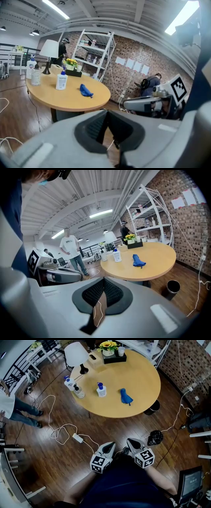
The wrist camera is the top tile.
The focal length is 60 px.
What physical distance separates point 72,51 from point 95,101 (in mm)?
2673

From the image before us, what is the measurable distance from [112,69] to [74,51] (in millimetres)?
1291

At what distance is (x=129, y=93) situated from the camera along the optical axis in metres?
1.846

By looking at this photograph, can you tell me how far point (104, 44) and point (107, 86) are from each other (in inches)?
58.18

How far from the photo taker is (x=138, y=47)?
61.22 inches

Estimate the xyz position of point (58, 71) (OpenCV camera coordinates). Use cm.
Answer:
(-56.2, -14.4, 56.6)

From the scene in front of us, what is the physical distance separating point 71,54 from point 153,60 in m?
3.209

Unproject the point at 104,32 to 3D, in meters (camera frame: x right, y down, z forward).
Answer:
(-0.042, -1.951, 1.729)

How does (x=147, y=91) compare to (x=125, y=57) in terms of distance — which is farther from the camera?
(x=125, y=57)

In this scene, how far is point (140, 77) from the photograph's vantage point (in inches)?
66.84

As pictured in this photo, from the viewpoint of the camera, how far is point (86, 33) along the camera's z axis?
4.179ft

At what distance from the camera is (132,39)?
1.556 meters

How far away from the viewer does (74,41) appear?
202.9cm

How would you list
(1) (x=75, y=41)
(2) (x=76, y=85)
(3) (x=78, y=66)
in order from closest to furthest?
(2) (x=76, y=85) → (3) (x=78, y=66) → (1) (x=75, y=41)

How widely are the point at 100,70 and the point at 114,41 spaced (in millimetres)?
1032

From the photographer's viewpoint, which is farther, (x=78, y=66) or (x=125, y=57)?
(x=125, y=57)

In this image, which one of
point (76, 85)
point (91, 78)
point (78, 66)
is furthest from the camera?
point (91, 78)

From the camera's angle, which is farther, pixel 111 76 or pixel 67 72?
pixel 111 76

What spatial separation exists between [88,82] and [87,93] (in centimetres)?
34.0

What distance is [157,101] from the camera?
11.3 centimetres

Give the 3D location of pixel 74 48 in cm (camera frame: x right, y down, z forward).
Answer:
(-136.8, -153.4, 207.1)

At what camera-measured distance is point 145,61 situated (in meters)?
1.583

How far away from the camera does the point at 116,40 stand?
168.1 cm
